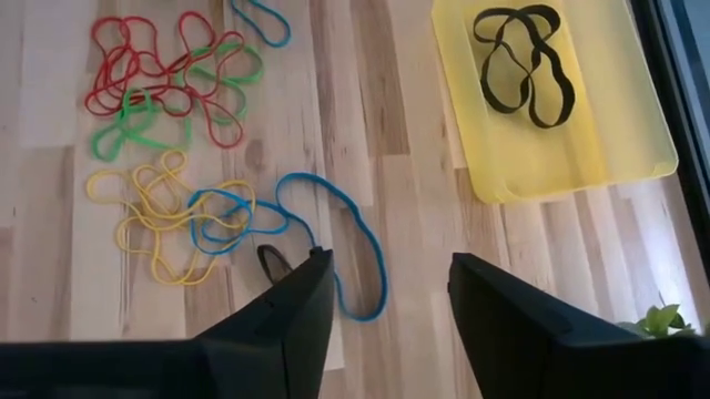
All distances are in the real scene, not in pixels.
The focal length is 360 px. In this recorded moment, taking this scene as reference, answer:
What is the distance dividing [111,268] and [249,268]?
0.113 meters

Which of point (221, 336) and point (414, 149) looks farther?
point (414, 149)

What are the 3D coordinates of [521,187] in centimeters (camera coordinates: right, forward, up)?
(16.8, 37.7, 1.4)

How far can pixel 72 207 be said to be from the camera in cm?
30.4

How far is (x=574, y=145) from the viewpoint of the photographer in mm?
397

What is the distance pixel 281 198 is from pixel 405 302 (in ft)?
0.495

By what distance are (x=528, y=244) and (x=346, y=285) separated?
0.628ft

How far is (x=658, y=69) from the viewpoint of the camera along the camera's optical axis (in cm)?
42.5

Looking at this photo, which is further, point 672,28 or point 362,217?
point 672,28

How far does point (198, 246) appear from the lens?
313 mm

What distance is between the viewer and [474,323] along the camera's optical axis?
86mm

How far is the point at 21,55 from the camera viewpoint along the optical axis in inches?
12.55

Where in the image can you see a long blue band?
[334, 223]

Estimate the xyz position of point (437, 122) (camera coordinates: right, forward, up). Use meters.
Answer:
(0.079, 0.376, 0.083)

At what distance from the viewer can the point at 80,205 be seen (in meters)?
0.305

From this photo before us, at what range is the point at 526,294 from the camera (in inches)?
2.94

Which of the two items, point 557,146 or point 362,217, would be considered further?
point 557,146

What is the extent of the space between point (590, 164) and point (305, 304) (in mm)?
424
